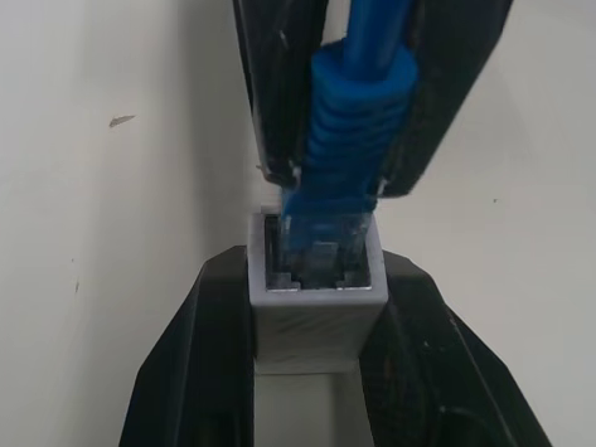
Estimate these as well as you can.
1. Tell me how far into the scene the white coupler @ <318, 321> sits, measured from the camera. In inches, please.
3.0 in
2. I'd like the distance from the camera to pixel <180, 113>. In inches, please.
5.1 in
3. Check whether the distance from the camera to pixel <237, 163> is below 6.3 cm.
No
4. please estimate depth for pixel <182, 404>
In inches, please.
2.3 in
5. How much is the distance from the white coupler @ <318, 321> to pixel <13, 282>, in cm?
7.1 cm
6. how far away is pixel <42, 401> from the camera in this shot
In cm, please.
9.3 cm
